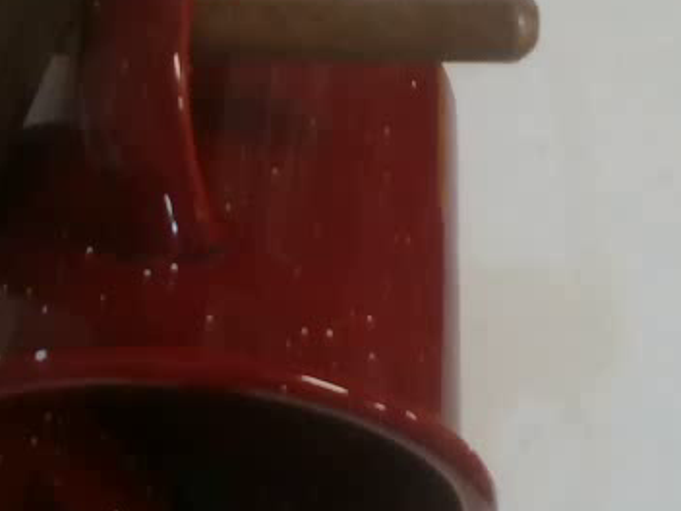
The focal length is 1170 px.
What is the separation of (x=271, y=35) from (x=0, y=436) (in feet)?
0.348

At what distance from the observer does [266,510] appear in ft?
0.758

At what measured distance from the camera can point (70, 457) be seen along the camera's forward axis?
0.748ft

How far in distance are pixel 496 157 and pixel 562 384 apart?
7.2 centimetres

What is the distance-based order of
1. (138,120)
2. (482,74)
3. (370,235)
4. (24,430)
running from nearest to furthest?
(138,120)
(370,235)
(24,430)
(482,74)

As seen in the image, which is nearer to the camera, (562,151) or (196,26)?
(196,26)

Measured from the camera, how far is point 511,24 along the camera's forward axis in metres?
0.144

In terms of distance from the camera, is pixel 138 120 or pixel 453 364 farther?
pixel 453 364

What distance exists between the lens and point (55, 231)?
0.169 m

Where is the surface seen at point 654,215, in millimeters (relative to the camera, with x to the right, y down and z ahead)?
(98, -12, 376)

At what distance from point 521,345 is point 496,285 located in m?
0.019

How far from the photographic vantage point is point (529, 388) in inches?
12.86

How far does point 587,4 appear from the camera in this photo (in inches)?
15.93

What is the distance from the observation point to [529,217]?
0.353 meters

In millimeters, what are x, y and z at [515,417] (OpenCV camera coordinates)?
(47, 44, 321)

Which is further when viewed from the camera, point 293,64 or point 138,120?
point 293,64

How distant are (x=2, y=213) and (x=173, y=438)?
0.078 meters

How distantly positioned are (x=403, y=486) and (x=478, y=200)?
0.507ft

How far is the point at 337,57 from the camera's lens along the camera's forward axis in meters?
0.147

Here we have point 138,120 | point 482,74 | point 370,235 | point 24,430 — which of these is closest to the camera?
point 138,120

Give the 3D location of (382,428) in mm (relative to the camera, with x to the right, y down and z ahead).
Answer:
(6, 24, 161)

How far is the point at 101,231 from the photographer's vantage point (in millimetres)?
163

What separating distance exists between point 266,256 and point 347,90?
0.131ft
